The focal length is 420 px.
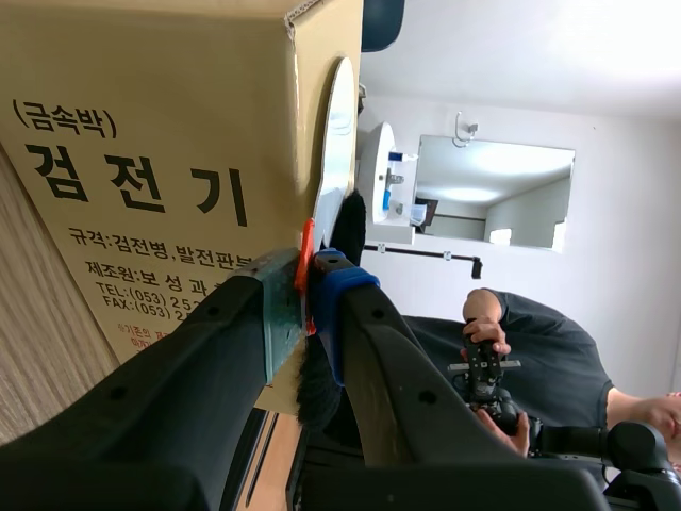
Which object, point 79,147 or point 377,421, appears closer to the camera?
point 377,421

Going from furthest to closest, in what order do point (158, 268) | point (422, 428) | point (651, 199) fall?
point (651, 199) > point (158, 268) > point (422, 428)

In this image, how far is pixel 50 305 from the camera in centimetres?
16.9

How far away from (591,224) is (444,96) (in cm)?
115.9

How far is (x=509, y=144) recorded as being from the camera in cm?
249.6

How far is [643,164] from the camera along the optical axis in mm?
2393

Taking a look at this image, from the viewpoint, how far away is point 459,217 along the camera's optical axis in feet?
9.873

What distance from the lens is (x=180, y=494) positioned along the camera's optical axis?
4.2cm

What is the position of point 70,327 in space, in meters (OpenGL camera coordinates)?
(-0.121, -0.033, -0.181)

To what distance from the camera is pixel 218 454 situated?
82 mm

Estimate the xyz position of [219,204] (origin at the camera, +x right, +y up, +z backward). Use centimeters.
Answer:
(-4.0, 1.5, -12.9)

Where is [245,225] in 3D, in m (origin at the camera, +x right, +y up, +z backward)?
(-0.032, 0.009, -0.132)

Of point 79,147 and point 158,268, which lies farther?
point 158,268

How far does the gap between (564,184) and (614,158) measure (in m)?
0.298

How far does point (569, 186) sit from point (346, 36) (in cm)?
270.9

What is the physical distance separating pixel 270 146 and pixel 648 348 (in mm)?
2986

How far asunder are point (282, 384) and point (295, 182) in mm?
103

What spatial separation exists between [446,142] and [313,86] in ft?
8.647

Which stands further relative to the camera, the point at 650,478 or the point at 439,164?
the point at 439,164

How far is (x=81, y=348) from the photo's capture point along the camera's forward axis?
0.618ft

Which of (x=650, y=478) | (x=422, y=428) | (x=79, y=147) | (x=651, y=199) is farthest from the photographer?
(x=651, y=199)

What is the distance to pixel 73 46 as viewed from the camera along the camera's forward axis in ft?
0.349

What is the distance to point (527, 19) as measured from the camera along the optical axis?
1.767 meters
